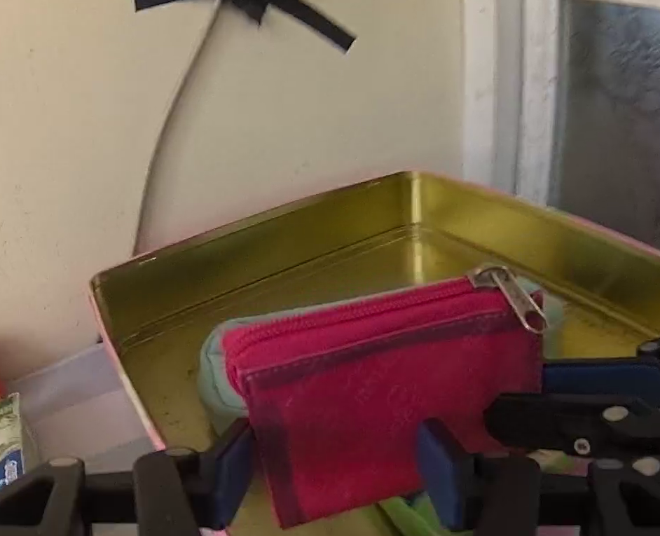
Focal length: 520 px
Which one is more in the foreground, the pink purse near x=385, y=397 or the tin near x=280, y=250? Reply in plain English.
=> The pink purse is closer to the camera.
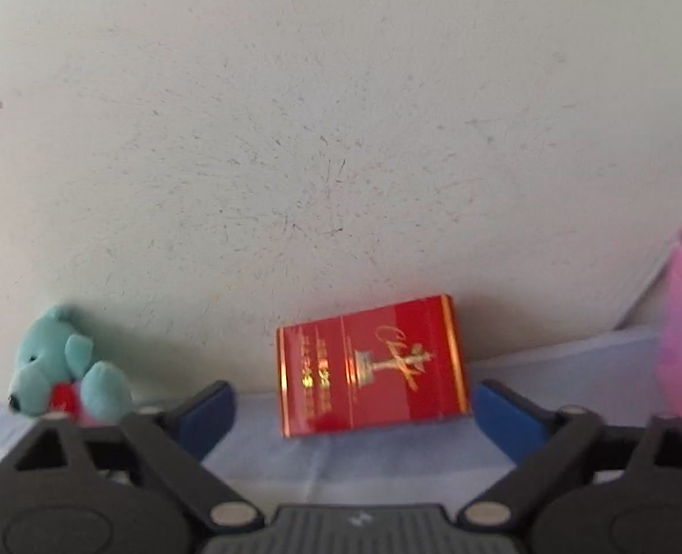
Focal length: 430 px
Which one is more in the foreground, point x=162, y=311 or the red box near x=371, y=365? Reply in plain English.
=> The red box near x=371, y=365 is closer to the camera.
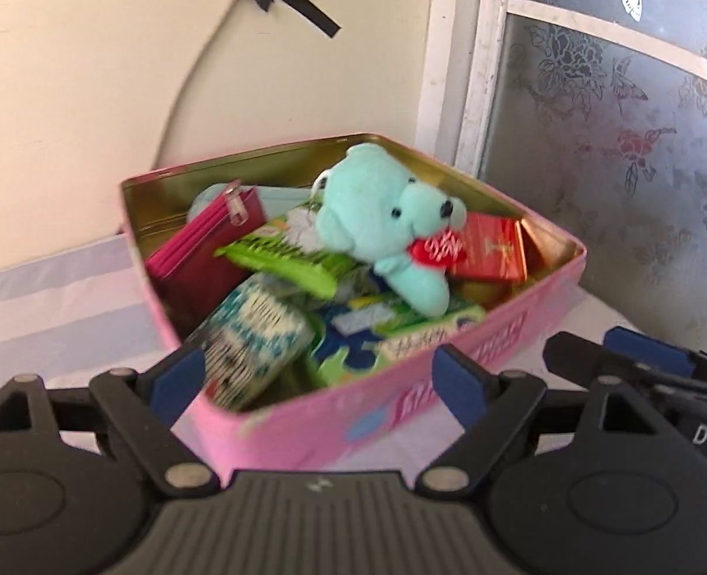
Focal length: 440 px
Which one is more in the foreground, the pink tin near x=513, y=334 or the red box near x=491, y=247? Reply in plain English.
=> The pink tin is closer to the camera.
